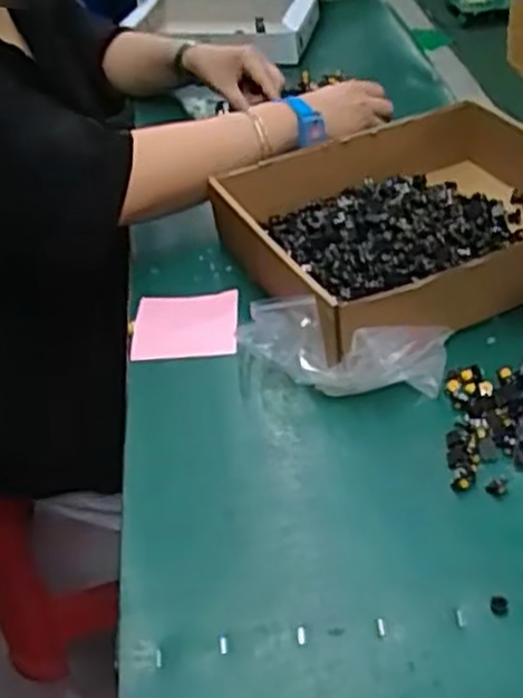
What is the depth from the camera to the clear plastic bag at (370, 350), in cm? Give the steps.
Opposite edges: (238, 327), (444, 377)
True size parallel to the image plane ~ 16.2 cm
Size in the image = sqrt((444 - 238)**2 + (377 - 327)**2) = 212 px
Focal length ~ 850 px
Depth = focal length * true size / size in the image = 850 * 16.2 / 212 = 65.0 cm
